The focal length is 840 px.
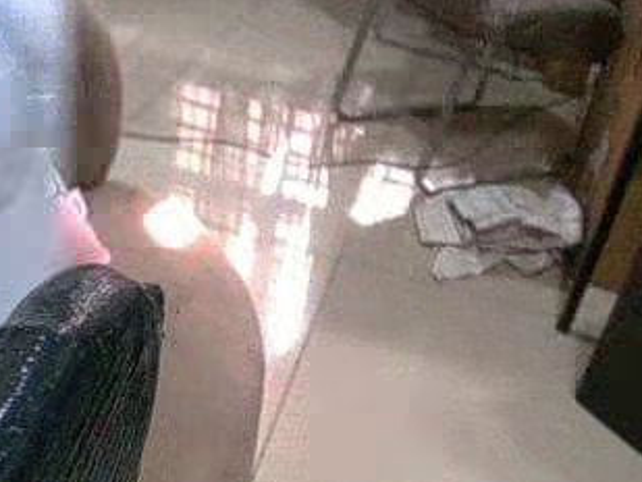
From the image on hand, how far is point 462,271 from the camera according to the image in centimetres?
144.1

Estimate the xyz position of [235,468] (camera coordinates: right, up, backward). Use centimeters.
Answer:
(-6.8, -18.3, -68.5)

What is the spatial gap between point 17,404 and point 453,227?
1473 mm

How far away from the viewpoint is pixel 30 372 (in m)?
0.07

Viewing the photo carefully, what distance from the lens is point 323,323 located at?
1.28 m

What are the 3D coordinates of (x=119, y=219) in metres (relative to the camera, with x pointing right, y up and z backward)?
(-0.197, 0.021, -0.845)

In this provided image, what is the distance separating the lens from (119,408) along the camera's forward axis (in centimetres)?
8.7

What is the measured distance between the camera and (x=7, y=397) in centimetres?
6.9

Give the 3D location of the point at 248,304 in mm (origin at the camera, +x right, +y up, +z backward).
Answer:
(-69, -62, -823)

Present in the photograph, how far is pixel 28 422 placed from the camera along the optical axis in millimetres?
68

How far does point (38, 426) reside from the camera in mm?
68

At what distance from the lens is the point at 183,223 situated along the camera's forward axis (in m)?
0.89

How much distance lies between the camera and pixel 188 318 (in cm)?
74.9
